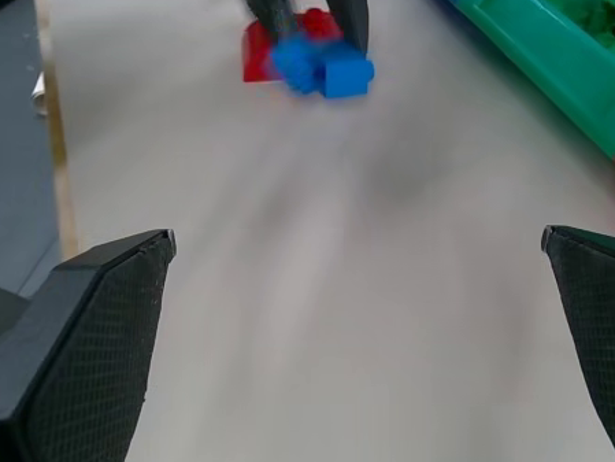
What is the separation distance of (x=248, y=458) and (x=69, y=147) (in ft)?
0.520

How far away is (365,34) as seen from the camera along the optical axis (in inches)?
9.55

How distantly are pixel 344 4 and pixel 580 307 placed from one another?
194 mm

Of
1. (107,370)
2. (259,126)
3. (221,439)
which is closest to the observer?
(107,370)

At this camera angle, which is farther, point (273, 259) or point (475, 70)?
point (475, 70)

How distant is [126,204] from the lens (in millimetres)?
225

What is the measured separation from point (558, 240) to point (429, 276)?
102 millimetres

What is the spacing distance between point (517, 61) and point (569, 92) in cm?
3.3

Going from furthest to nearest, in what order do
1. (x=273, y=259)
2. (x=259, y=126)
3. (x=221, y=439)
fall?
(x=259, y=126) → (x=273, y=259) → (x=221, y=439)

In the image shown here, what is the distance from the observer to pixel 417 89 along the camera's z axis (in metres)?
0.267

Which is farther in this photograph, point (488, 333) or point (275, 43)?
point (275, 43)

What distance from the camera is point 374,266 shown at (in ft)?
0.665

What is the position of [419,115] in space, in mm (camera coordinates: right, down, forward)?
(54, -55, 254)

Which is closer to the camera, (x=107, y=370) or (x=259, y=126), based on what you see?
(x=107, y=370)

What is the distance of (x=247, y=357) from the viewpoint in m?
0.183

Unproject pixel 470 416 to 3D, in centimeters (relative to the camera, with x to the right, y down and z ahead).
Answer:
(5.0, 5.7, 16.6)

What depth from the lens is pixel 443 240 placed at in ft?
0.684

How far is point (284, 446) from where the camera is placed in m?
0.164

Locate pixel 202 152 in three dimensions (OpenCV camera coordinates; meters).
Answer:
(-0.047, -0.035, 0.243)

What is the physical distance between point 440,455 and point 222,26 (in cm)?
24.9

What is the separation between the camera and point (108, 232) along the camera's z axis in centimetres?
21.4

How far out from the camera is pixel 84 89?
27.0 centimetres

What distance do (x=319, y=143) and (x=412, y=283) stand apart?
83 mm
